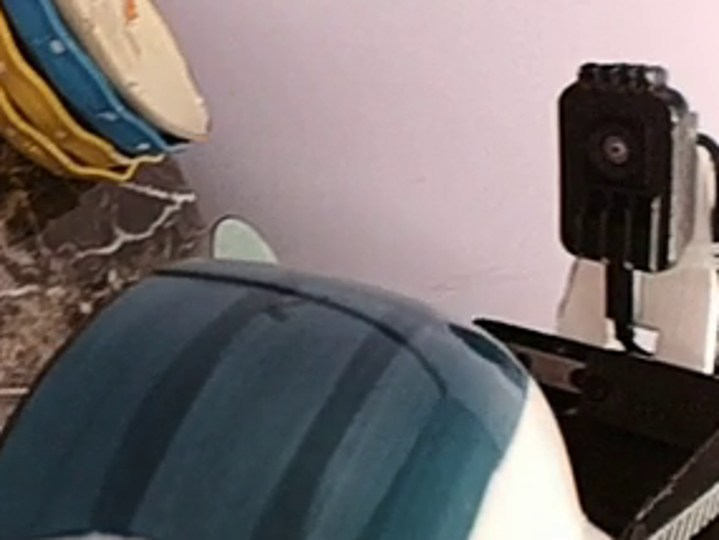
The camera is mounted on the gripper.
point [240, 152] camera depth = 73.2cm
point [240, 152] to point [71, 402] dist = 66.1cm
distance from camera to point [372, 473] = 7.8cm
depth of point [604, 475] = 22.6cm
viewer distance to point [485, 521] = 8.1cm
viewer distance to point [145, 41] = 57.2cm
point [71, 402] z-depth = 8.5cm
